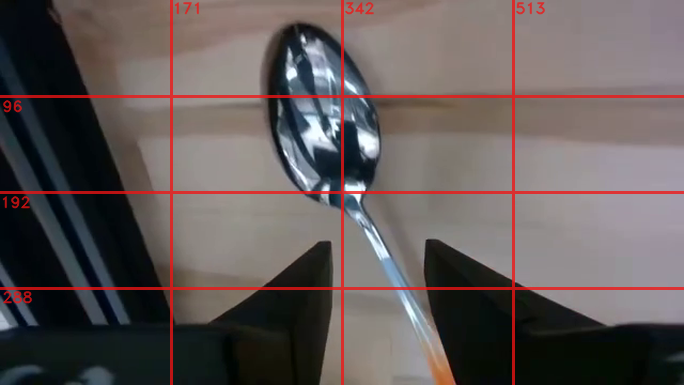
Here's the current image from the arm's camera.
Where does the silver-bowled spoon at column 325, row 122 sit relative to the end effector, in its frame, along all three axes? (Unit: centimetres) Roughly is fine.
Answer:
2 cm left / 4 cm up / 1 cm forward
